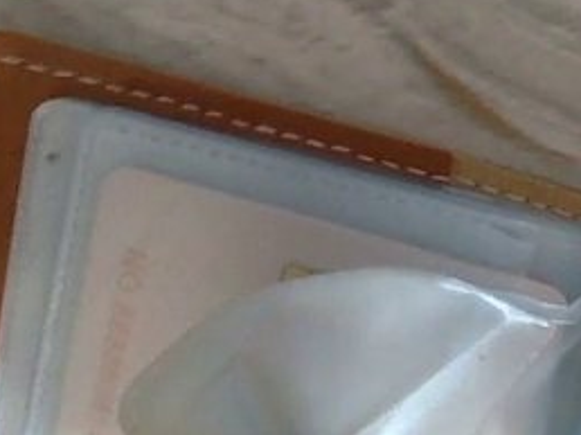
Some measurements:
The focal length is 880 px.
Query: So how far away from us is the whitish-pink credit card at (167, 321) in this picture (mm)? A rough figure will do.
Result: Around 113 millimetres
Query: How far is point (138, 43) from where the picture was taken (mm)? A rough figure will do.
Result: Around 106 millimetres
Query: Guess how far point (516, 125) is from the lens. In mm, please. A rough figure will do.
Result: Around 101 millimetres
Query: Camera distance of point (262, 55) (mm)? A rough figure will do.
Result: Around 104 millimetres
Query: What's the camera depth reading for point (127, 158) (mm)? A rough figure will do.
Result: Around 108 millimetres
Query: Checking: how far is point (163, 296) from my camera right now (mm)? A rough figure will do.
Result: Around 112 millimetres
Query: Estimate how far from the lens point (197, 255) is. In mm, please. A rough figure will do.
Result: Around 110 millimetres
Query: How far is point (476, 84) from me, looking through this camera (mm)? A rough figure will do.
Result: Around 100 millimetres
